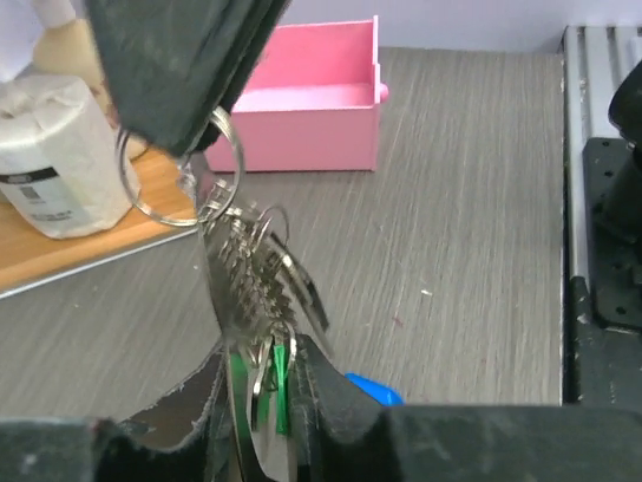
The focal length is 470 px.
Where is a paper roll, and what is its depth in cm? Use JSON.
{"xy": [38, 132], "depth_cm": 34.2}
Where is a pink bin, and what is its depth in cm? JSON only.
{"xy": [306, 112], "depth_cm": 39.9}
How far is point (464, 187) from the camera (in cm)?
41.8
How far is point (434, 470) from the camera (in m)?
0.032
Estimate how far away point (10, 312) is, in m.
0.405
